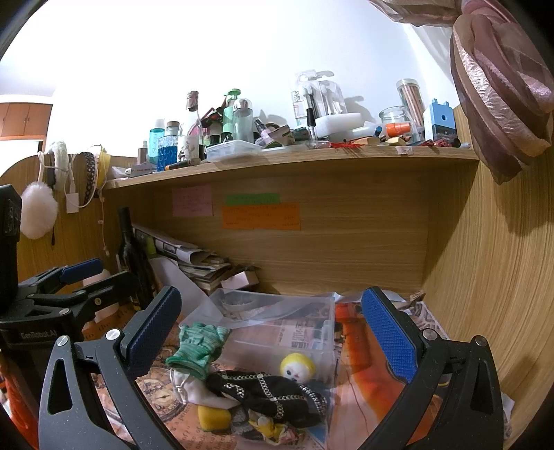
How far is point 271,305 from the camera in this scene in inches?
17.67

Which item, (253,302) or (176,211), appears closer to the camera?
(253,302)

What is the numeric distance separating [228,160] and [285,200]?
0.761 ft

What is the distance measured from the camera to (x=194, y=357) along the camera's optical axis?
0.758 ft

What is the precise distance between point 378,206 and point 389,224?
0.160 ft

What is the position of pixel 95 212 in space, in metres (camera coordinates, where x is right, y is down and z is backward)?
(-0.446, -0.043, -0.404)

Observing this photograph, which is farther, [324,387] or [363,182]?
[363,182]

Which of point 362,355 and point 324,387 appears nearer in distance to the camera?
point 324,387

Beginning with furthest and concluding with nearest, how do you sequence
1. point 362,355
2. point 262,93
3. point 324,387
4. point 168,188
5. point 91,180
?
point 168,188
point 262,93
point 91,180
point 362,355
point 324,387

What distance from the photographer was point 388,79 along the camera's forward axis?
15.03 inches

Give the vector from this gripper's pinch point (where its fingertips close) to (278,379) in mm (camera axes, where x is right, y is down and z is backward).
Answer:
(8, 163, -105)

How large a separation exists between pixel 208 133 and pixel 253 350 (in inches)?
18.15

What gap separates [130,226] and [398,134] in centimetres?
54.5

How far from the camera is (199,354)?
9.30 inches

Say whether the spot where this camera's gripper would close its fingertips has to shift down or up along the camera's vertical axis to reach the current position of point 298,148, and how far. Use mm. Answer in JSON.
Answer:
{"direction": "up", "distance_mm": 145}

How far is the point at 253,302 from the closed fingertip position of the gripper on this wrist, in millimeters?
353

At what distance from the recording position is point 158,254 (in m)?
0.483

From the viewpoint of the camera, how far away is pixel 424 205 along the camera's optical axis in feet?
1.311

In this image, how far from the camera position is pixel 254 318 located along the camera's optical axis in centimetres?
45.9

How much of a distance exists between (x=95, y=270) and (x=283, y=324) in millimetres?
380

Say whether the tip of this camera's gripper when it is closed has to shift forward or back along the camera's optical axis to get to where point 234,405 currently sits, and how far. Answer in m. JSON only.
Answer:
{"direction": "forward", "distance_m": 0.066}

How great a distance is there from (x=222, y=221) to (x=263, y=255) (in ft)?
0.465

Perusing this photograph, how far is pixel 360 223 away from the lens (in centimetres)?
46.0

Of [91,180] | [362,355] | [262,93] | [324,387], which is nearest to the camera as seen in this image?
[324,387]

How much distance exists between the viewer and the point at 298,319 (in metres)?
0.449

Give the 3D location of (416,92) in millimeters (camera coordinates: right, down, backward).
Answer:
(302, -286, -299)

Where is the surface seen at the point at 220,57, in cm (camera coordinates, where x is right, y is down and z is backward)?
(-16.0, -53.9, -49.5)
